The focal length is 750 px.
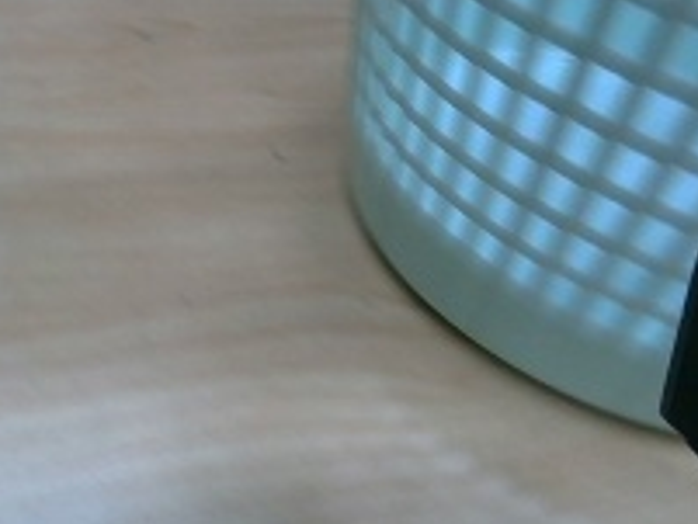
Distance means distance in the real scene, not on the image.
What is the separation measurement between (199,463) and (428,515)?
0.170 ft

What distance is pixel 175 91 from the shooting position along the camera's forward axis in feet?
0.873

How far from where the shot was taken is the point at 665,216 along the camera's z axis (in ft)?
0.508

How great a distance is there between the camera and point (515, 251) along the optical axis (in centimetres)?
17.9

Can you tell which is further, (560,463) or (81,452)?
(560,463)

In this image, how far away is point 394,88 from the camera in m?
0.182

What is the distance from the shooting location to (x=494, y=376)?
20.4 centimetres

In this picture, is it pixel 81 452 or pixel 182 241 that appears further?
pixel 182 241

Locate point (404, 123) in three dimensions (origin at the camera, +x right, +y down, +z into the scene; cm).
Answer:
(1.3, -3.3, 18.4)

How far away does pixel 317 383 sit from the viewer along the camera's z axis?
0.191m

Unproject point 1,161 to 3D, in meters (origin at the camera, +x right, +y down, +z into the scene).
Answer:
(-0.110, -0.032, 0.224)

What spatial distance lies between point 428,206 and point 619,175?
4.9 cm

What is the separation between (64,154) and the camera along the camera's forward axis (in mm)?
231

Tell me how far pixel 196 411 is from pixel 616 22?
0.394ft

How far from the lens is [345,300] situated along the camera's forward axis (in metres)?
0.212

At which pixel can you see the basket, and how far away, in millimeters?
[671, 85], 138 millimeters

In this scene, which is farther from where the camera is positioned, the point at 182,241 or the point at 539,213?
the point at 182,241
